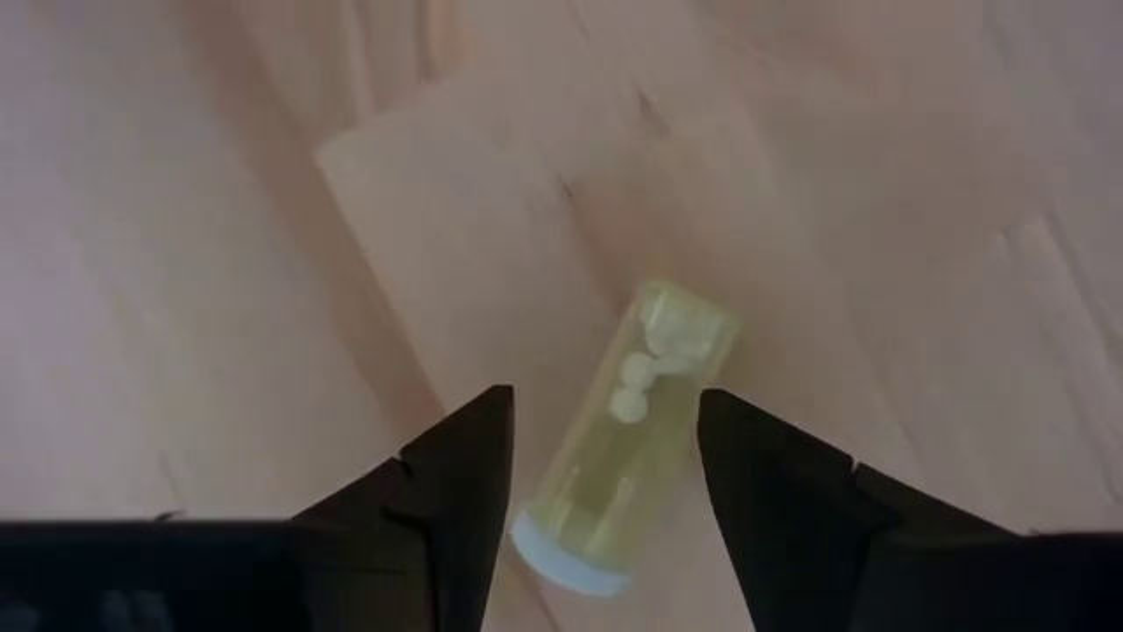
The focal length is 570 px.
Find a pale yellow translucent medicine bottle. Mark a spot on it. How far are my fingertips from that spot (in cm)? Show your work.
Where the fingertips would meet: at (618, 421), depth ≈ 11.0 cm
Pale yellow translucent medicine bottle: at (586, 517), depth ≈ 13.1 cm
Forward = object depth - fingertip depth = 13.1 - 11.0 = 2.1 cm
Right of the fingertips ≈ -0.5 cm
Down from the fingertips ≈ 2.6 cm
Distance = √(forward² + right² + down²) = √(2.1² + (-0.5)² + 2.6²) = 3.4 cm
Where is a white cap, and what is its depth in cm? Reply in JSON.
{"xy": [558, 564], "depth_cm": 13.2}
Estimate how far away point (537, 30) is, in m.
0.132
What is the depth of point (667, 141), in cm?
13.3
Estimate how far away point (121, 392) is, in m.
0.143
